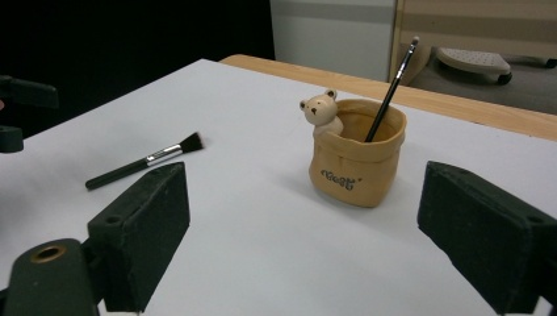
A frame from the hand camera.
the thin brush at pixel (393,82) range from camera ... 9.9 inches
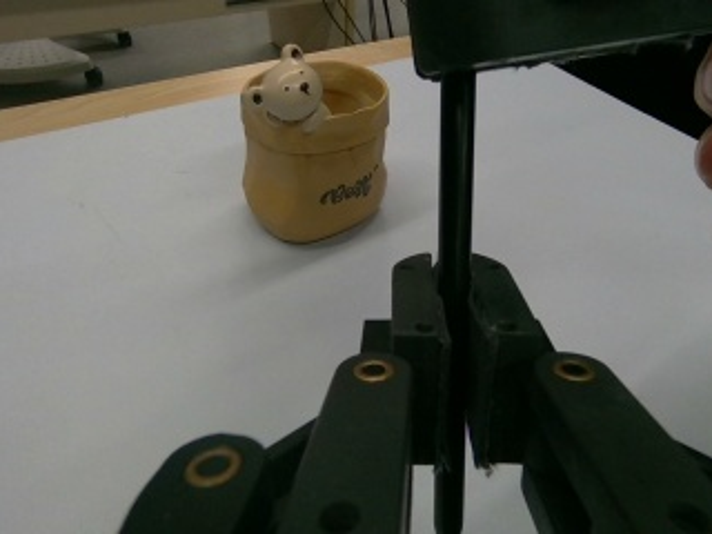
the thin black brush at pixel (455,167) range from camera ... 3.0 inches
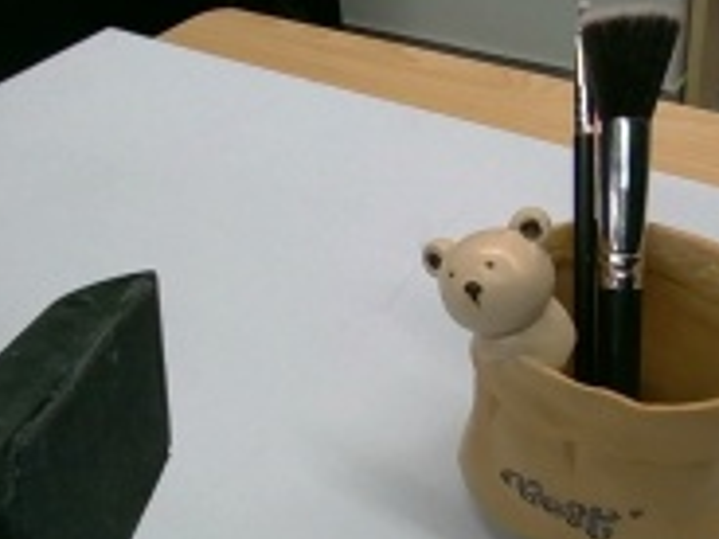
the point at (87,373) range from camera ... 3.0 inches
